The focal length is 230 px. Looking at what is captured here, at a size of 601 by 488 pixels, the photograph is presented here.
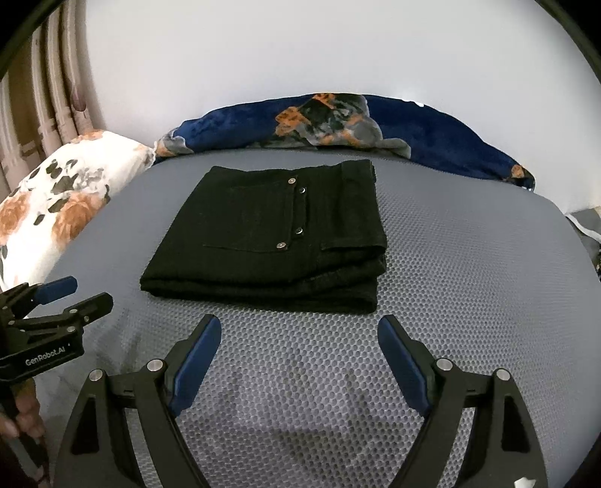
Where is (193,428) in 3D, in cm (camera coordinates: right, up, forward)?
(-8.8, -14.4, 13.6)

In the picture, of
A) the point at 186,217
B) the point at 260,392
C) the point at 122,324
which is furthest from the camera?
the point at 186,217

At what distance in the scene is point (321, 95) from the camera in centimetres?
40.5

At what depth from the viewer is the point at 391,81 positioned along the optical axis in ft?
1.249

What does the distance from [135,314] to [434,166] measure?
1.823ft

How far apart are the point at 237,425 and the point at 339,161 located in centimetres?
43.7

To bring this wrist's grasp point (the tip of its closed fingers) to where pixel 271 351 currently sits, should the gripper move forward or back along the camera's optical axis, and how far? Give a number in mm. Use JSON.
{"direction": "forward", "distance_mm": 56}

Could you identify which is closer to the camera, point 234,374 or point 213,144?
point 234,374

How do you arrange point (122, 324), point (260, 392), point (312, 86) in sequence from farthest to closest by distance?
point (312, 86), point (122, 324), point (260, 392)

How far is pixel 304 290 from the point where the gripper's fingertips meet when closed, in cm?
7.0

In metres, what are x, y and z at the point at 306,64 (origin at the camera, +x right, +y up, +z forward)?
(0.015, 0.440, 0.402)

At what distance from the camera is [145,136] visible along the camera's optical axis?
621mm

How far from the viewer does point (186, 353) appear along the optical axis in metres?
0.078

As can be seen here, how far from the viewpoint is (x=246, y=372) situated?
0.173m

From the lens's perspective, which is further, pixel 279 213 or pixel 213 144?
pixel 213 144

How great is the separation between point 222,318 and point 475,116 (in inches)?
25.37

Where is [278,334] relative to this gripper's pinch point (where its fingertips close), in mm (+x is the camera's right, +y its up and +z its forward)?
(-20, -34, 67)

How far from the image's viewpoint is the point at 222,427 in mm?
139

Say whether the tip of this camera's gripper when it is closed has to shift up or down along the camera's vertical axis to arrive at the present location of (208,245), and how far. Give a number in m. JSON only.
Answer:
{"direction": "up", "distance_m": 0.046}

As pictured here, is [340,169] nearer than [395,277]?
No

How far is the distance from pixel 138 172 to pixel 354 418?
0.717 meters

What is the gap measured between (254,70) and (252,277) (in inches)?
21.07

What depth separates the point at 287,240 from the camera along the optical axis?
0.232 m

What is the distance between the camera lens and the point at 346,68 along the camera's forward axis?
388 mm

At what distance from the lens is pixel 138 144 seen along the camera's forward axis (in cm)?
51.5

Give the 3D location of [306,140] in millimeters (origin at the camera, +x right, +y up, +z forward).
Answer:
(13, 241, 450)

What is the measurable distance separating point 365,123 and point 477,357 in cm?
42.5
